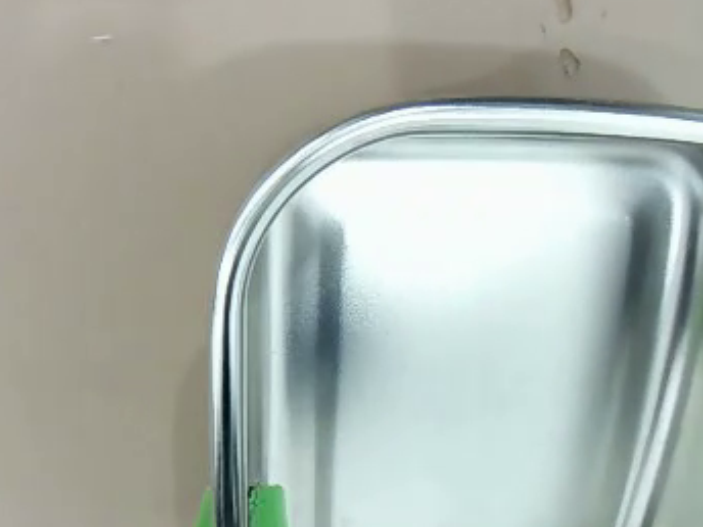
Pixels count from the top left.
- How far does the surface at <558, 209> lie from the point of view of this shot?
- 0.160 metres
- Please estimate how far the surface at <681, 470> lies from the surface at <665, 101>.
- 0.098 metres
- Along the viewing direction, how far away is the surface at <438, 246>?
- 0.156 metres
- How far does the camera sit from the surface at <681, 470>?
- 0.186 metres
